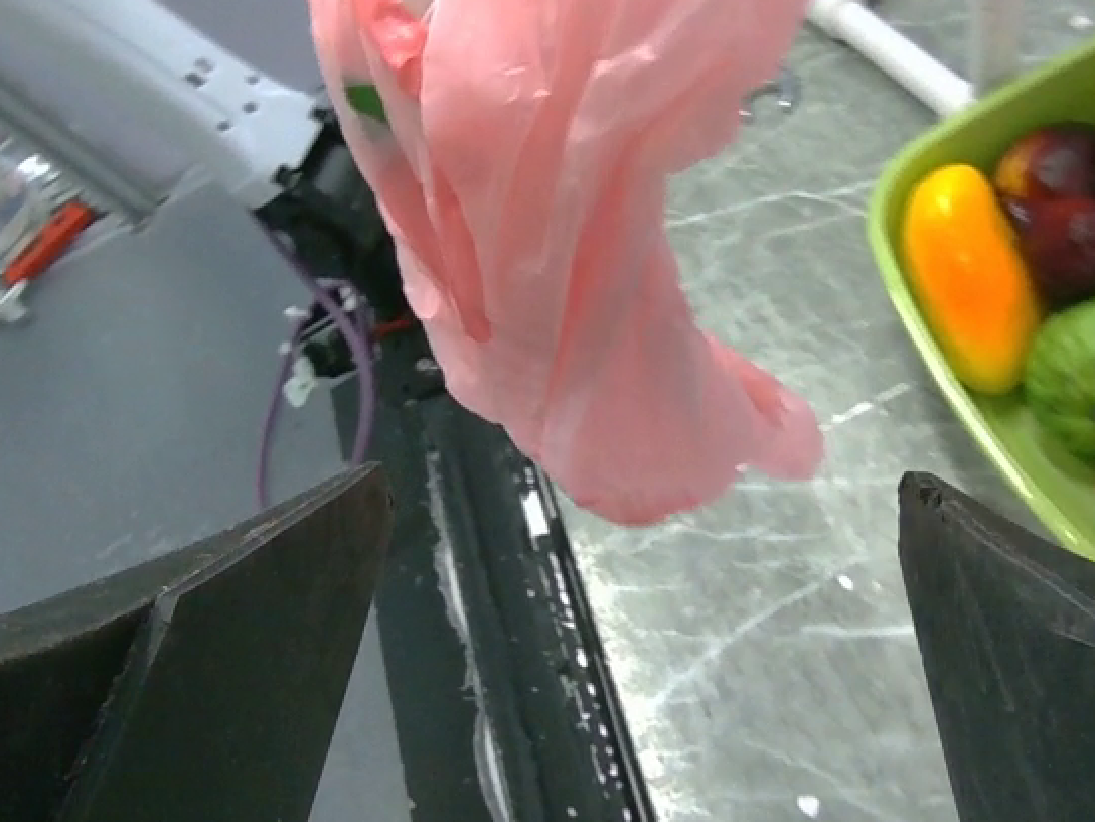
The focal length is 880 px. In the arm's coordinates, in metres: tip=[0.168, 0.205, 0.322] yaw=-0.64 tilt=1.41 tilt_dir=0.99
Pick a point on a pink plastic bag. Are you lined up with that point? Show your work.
Pink plastic bag: at (562, 31)
Spot straight below the gripper: (878, 743)
Error right in the picture ~ 0.018 m (measured in the arm's xy plane; from this camera angle, the point appears left of the landing spot)
Error up in the picture ~ 0.023 m
Picture right, in the arm's axes = (cos(yaw), sin(yaw)) = (cos(-0.64), sin(-0.64)) = (0.802, -0.597)
Picture up, in the arm's axes = (-sin(yaw), cos(yaw)) = (0.597, 0.802)
Move = error right * picture right + error up * picture up = 0.018 * (0.802, -0.597) + 0.023 * (0.597, 0.802) = (0.028, 0.008) m
Goal = tip + move = (0.168, 0.205) + (0.028, 0.008) = (0.196, 0.213) m
Length of the move = sqrt(0.028**2 + 0.008**2) = 0.029 m
Lined up (within 0.02 m)? 0.029 >= 0.02, so no
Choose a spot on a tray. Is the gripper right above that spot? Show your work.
Tray: at (1065, 91)
Spot straight below the gripper: (878, 743)
Error right in the picture ~ 0.142 m
Error up in the picture ~ 0.307 m
Picture right, in the arm's axes = (cos(yaw), sin(yaw)) = (cos(-0.64), sin(-0.64)) = (0.802, -0.597)
Picture up, in the arm's axes = (-sin(yaw), cos(yaw)) = (0.597, 0.802)
Move = error right * picture right + error up * picture up = 0.142 * (0.802, -0.597) + 0.307 * (0.597, 0.802) = (0.297, 0.161) m
Goal = tip + move = (0.168, 0.205) + (0.297, 0.161) = (0.465, 0.366) m
Length of the move = sqrt(0.297**2 + 0.161**2) = 0.338 m
Lined up (within 0.02 m)? 0.338 >= 0.02, so no
